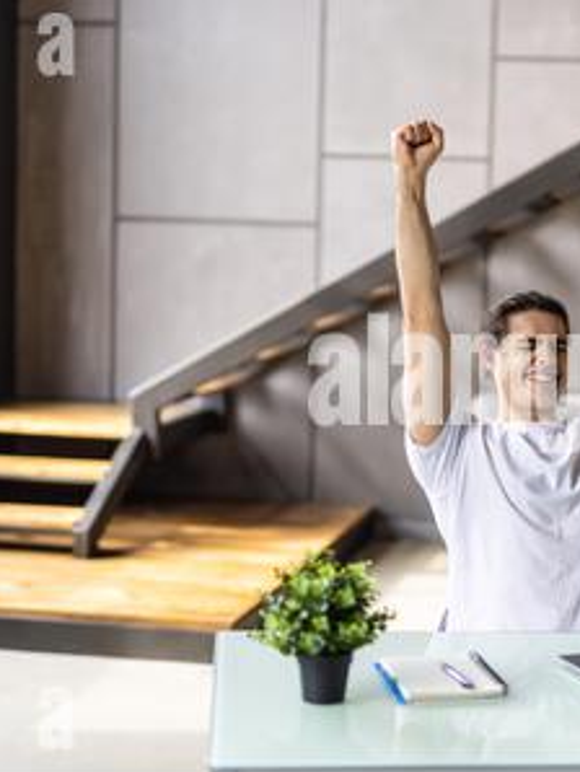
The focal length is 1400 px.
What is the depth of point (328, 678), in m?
1.781
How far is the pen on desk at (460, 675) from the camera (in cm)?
187.9
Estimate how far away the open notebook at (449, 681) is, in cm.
186.7
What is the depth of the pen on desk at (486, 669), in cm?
195.3
